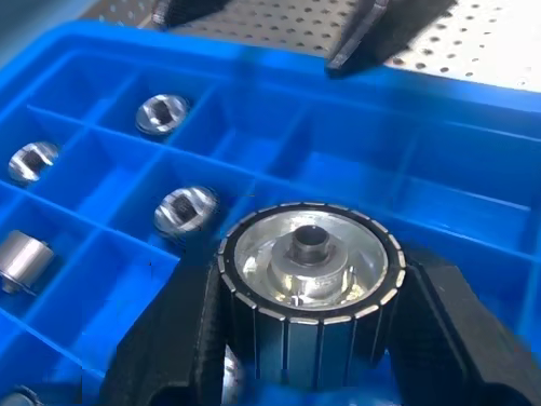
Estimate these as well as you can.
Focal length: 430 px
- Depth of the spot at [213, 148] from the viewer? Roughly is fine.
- 0.24 metres.
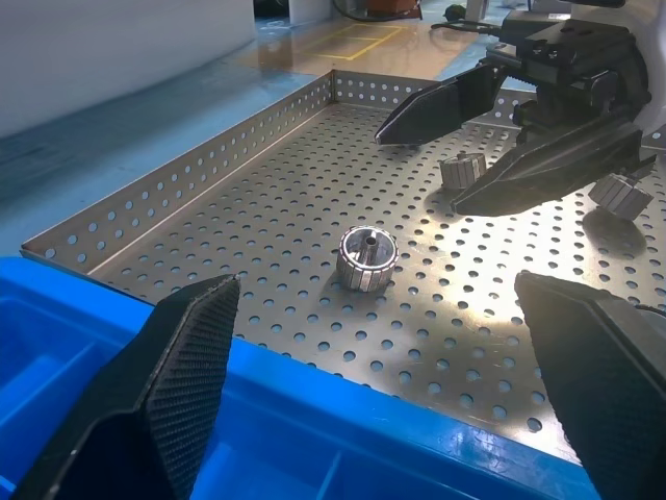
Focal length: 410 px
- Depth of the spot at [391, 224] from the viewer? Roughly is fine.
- 0.30 metres.
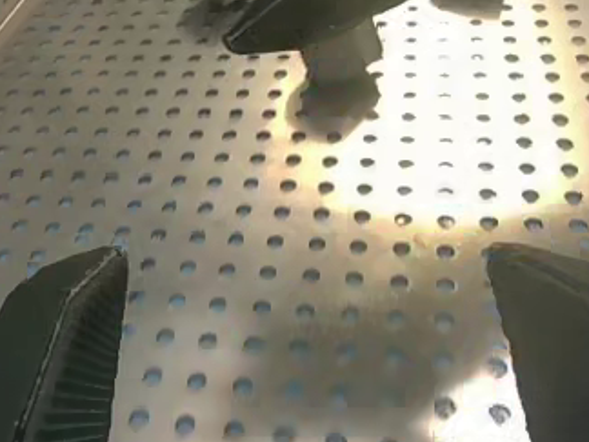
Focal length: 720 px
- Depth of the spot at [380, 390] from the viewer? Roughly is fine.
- 0.21 metres.
